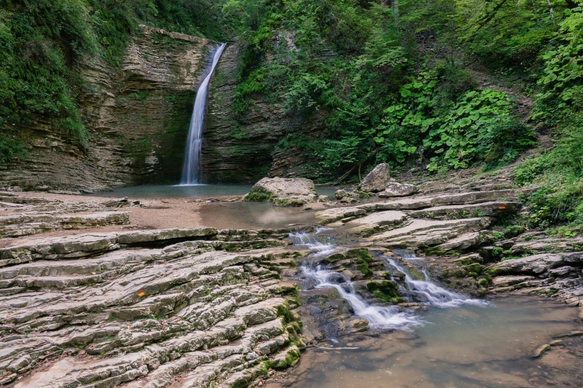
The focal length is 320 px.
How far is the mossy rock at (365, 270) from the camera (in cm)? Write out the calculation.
Edge pixels: (357, 263), (370, 276)
True size ≈ 32.8 cm
Apparent size = √((370 − 357)² + (276 − 263)²) = 18 px
Depth = focal length × true size / apparent size = 320 × 32.8 / 18 = 583.1 cm
